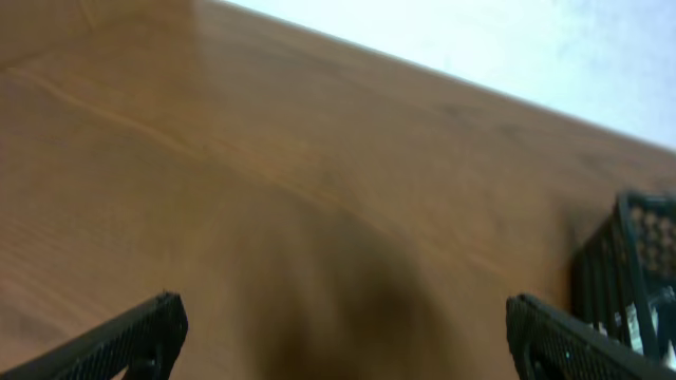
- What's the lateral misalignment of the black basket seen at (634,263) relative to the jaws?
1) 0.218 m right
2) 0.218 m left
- 1)
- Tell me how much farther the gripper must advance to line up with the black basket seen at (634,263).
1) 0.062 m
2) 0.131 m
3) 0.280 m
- 2)
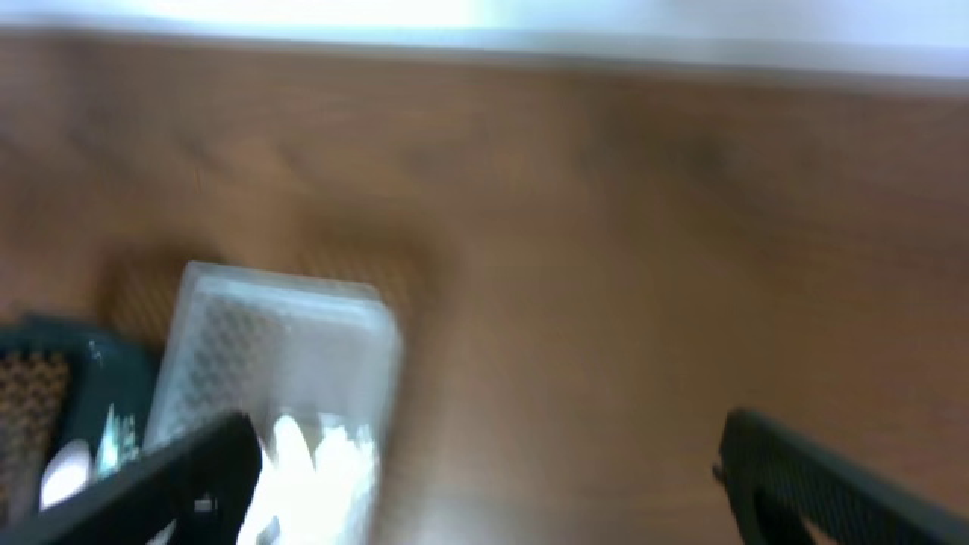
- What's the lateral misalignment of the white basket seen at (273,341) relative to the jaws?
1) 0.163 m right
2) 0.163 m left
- 2)
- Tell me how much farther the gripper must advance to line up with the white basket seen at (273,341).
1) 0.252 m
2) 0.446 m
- 1)
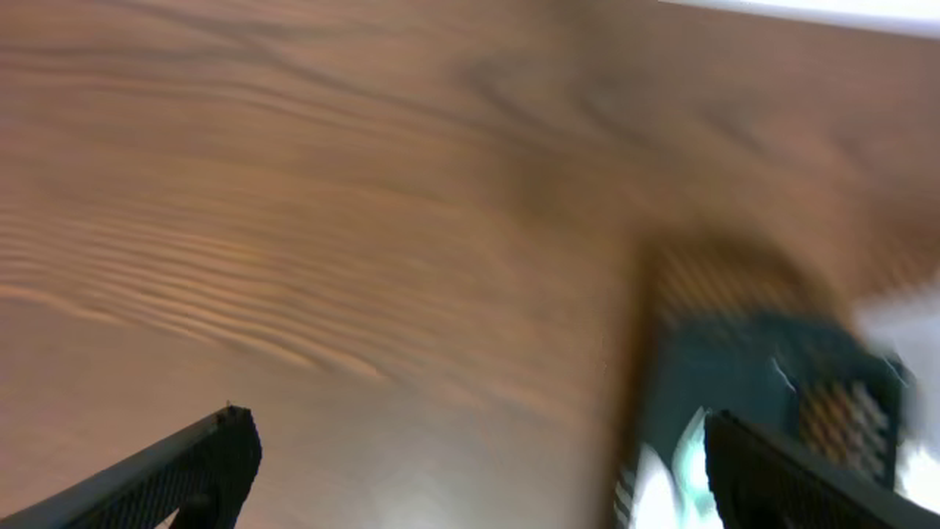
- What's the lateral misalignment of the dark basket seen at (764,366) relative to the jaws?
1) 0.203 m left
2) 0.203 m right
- 2)
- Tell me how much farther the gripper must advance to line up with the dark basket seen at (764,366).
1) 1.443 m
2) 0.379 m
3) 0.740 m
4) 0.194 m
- 4)
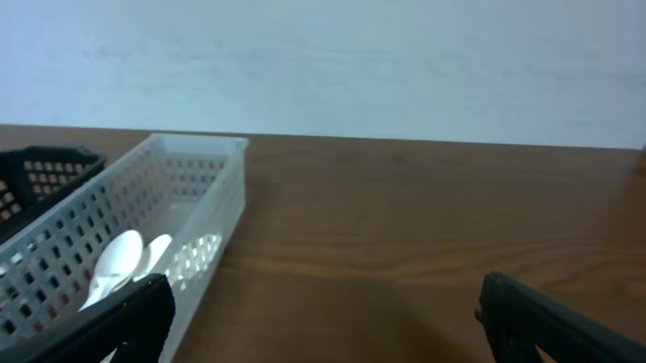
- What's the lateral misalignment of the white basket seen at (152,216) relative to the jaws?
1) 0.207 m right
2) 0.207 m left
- 2)
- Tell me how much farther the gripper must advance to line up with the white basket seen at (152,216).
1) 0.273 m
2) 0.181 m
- 1)
